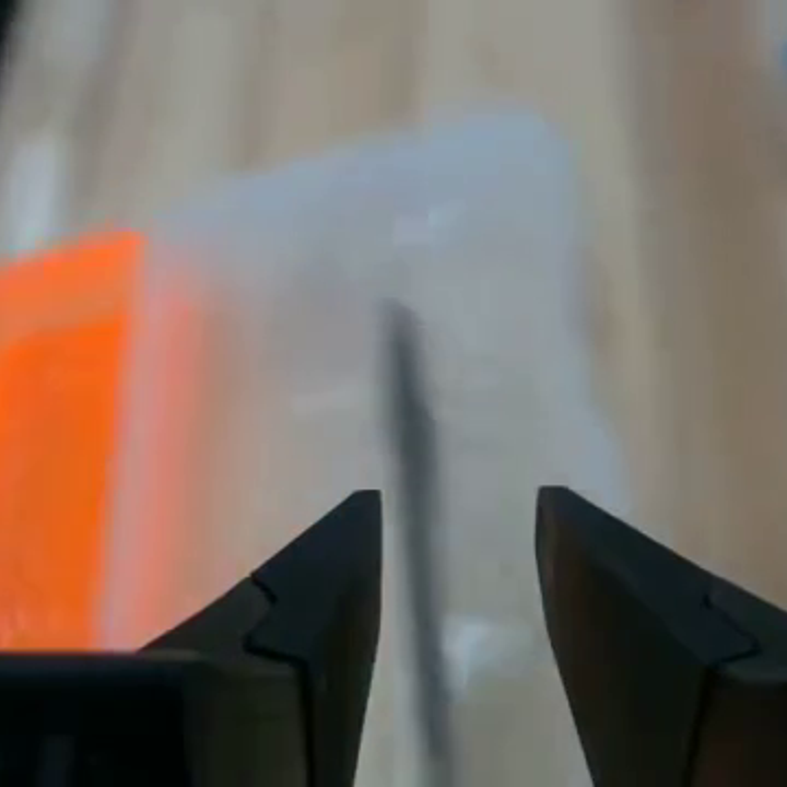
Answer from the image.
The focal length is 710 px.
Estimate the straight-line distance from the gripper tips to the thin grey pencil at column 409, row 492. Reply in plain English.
Around 0.094 meters to the thin grey pencil at column 409, row 492.
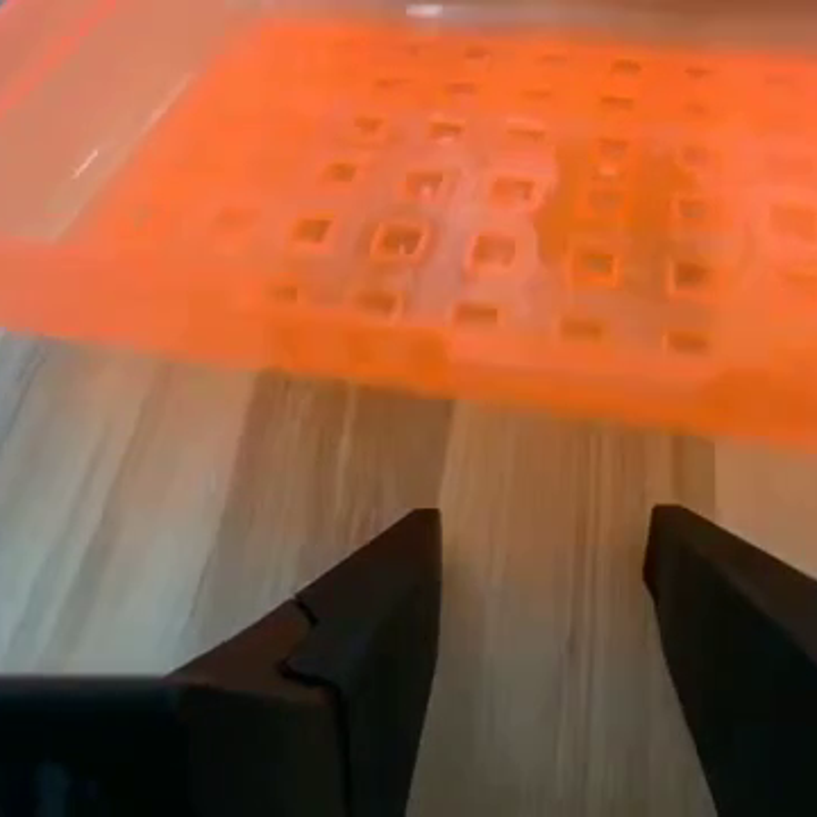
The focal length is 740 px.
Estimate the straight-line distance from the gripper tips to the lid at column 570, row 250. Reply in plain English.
Around 0.059 meters to the lid at column 570, row 250.
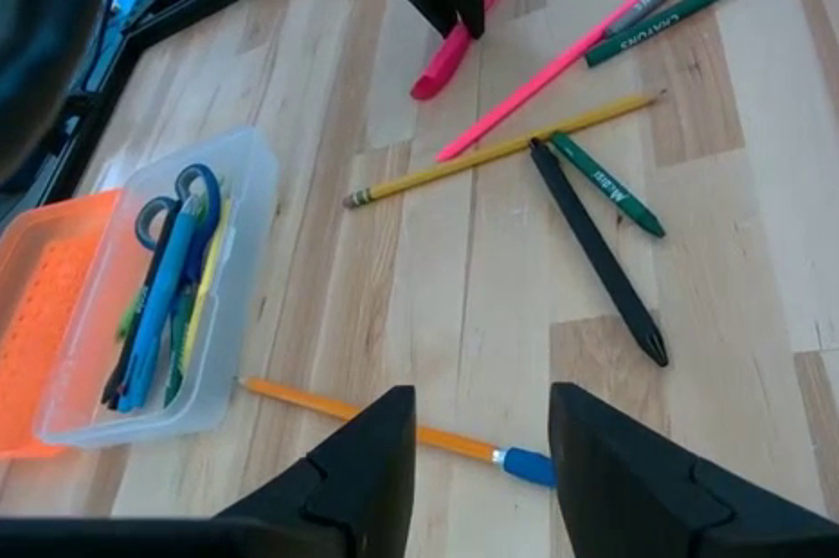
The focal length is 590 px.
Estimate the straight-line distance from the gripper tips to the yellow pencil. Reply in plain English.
Around 0.240 meters to the yellow pencil.
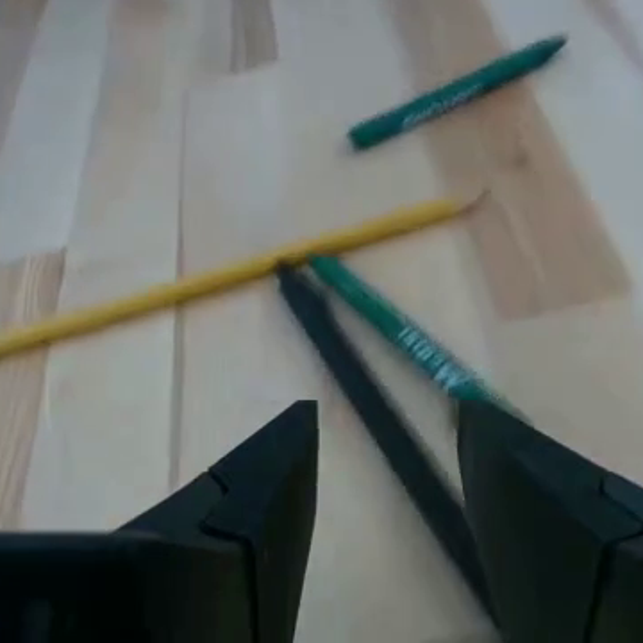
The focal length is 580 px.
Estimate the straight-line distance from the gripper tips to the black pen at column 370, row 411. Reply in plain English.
Around 0.044 meters to the black pen at column 370, row 411.
